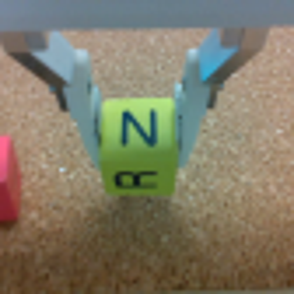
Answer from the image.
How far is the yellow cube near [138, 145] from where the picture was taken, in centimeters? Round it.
roughly 19 cm
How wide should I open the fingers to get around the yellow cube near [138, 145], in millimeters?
roughly 38 mm
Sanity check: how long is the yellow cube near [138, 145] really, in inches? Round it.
roughly 2 in
